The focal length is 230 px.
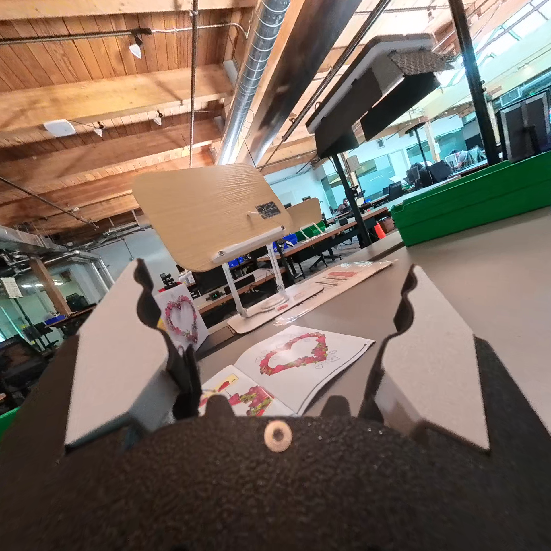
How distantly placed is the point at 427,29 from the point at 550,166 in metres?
6.570

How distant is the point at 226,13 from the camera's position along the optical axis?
2.614 meters

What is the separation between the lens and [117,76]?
2.795 m

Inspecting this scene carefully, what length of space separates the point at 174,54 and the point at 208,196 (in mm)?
3596

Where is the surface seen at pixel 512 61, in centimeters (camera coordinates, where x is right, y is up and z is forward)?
(461.9, 417.1, 451.2)

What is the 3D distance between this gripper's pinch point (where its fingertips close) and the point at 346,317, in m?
0.247

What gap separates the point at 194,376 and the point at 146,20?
3703 mm

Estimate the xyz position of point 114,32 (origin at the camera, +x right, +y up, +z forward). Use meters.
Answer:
(-1.604, 2.411, 2.297)

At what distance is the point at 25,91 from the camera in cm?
250.0

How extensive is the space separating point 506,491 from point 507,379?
3.1cm

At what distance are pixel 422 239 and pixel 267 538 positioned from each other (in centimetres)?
65.9

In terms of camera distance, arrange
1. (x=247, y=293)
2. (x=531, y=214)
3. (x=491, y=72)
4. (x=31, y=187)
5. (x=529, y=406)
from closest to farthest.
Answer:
(x=529, y=406)
(x=531, y=214)
(x=247, y=293)
(x=31, y=187)
(x=491, y=72)

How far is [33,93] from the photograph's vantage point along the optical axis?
2.522 metres

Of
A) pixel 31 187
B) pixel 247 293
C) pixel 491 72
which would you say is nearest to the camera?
pixel 247 293

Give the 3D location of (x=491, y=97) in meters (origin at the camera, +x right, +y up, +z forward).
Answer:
(4.582, 3.783, 4.912)

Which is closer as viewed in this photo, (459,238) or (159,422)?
(159,422)

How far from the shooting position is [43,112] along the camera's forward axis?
2.562m

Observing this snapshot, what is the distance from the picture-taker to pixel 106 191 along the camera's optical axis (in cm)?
482.5

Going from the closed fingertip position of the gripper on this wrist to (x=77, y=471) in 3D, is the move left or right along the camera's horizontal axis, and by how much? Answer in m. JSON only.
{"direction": "left", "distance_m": 0.041}

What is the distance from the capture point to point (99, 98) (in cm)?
274.3

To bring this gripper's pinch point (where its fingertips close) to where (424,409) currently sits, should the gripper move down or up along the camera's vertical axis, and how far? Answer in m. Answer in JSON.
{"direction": "down", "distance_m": 0.049}

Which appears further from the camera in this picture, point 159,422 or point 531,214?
point 531,214

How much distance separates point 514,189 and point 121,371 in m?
0.686

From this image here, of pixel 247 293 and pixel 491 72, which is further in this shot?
pixel 491 72

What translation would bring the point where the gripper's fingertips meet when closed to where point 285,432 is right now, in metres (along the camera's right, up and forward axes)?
(0.002, -0.050, -0.101)

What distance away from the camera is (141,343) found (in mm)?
75

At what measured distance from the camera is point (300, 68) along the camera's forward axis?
2606 millimetres
